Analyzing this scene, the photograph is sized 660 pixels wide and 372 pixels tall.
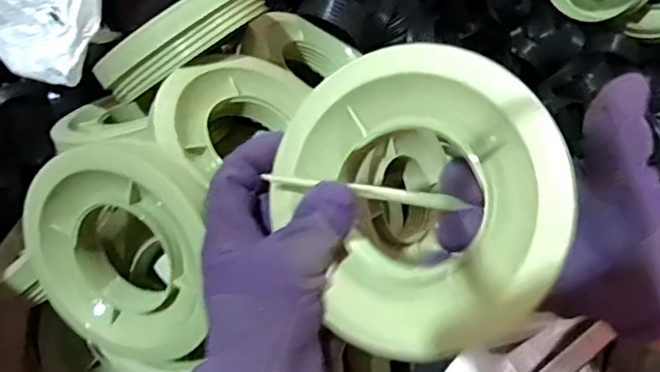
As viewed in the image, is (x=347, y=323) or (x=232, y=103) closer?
(x=347, y=323)

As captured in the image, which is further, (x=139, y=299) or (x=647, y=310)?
(x=139, y=299)

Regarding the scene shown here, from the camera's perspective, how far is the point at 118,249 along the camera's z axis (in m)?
0.39

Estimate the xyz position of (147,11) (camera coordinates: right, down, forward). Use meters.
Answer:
(-0.163, -0.156, 0.495)

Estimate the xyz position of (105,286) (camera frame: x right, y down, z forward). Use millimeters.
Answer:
(-141, 63, 347)

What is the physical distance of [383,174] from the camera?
0.42m

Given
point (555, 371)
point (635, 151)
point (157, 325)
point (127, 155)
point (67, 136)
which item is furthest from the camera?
point (555, 371)

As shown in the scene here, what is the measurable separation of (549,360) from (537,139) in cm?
33.1

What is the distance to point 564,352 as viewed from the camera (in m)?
0.49

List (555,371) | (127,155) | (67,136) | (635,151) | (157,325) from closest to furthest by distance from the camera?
(635,151) < (127,155) < (157,325) < (67,136) < (555,371)

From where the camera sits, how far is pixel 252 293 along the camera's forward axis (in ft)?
0.84

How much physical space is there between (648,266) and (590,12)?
496 millimetres

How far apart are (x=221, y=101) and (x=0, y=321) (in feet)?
0.97

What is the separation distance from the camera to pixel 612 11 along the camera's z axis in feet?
2.12

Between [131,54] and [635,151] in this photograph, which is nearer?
[635,151]

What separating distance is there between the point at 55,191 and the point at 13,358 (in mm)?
245

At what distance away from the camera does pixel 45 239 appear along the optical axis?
333 millimetres

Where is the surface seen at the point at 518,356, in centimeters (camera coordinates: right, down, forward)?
(16.2, 14.7, 48.4)

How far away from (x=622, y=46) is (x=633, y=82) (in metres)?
0.47

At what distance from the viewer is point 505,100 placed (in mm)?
229

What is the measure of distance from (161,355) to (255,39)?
0.26 m

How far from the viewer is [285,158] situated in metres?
0.27

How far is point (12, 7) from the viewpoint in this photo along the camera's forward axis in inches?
16.09
